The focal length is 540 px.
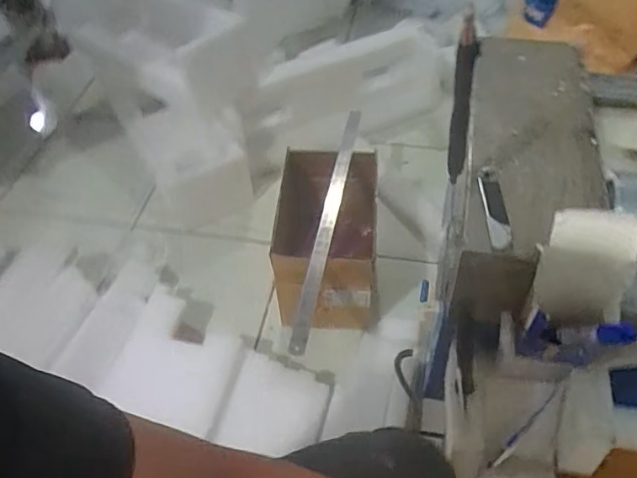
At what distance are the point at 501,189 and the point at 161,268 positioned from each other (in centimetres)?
102.6

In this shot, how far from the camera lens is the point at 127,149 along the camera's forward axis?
1691mm

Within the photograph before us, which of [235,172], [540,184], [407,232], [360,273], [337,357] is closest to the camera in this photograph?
[540,184]

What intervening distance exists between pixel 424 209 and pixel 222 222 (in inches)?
20.49

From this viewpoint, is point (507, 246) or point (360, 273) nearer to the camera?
point (507, 246)

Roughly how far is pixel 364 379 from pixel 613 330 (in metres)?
0.69

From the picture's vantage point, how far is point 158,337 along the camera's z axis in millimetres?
1101

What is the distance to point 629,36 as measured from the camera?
3.625ft

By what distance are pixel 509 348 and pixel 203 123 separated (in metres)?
1.14

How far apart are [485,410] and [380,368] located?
0.47m

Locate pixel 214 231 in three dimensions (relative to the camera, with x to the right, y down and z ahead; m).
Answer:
(-0.268, -0.021, 1.401)

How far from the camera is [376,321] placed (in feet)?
3.67

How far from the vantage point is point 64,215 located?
150.7cm

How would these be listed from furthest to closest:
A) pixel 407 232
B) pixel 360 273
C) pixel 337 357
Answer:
pixel 407 232, pixel 337 357, pixel 360 273

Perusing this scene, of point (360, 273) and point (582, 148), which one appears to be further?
point (360, 273)

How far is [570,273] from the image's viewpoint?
18.31 inches

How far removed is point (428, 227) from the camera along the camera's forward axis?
135.7 centimetres

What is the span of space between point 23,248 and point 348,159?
0.90 m

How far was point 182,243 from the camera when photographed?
1396 millimetres

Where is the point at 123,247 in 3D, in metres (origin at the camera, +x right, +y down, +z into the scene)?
(-0.491, 0.022, 1.361)

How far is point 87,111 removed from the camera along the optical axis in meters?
1.76

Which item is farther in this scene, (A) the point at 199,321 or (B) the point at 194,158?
(B) the point at 194,158

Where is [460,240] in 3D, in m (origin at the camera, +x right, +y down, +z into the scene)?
(0.139, 0.001, 0.528)
